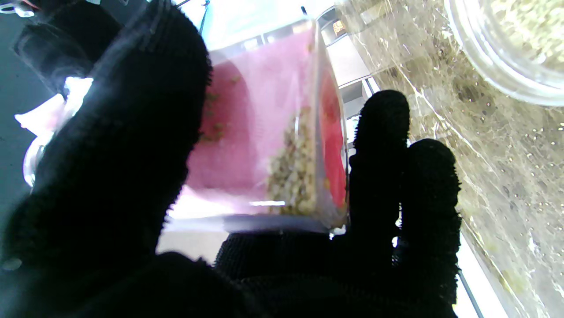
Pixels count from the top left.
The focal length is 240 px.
Hey, which is nearer the camera, the surface at (x=258, y=136) or the surface at (x=417, y=89)? The surface at (x=258, y=136), it seems.
Hey, which is nearer the camera, the surface at (x=50, y=269) or the surface at (x=463, y=243)? The surface at (x=50, y=269), it seems.
Hey, which is nearer the camera, the surface at (x=308, y=121) or the surface at (x=351, y=24)? The surface at (x=308, y=121), it seems.
Tell me how far into the scene the surface at (x=448, y=34) sits, measured from the camera. Depth: 0.250 m.
how far is the surface at (x=50, y=269) from the surface at (x=351, y=24) in real life approx 0.693 m
What distance is there between the surface at (x=308, y=121) and the surface at (x=258, y=136)? 0.017 m or so.
How far apart, point to point, are the surface at (x=463, y=243) and the surface at (x=417, y=89)? Best guess: 0.307 m.
